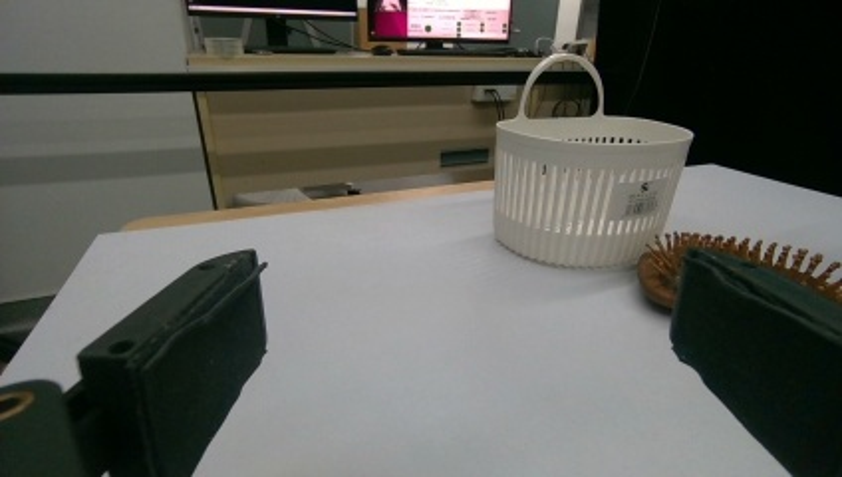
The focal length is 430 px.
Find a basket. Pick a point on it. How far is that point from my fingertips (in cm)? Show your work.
Where the fingertips would meet: at (458, 267), depth ≈ 11.4 cm
Basket: at (584, 195), depth ≈ 31.3 cm
Forward = object depth - fingertip depth = 31.3 - 11.4 = 19.9 cm
Right of the fingertips ≈ 10.9 cm
Down from the fingertips ≈ -3.9 cm
Distance = sqrt(forward^2 + right^2 + down^2) = sqrt(19.9^2 + 10.9^2 + (-3.9)^2) = 23.0 cm
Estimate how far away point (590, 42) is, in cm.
168.0
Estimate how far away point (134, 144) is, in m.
1.227
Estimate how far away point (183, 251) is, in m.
0.360
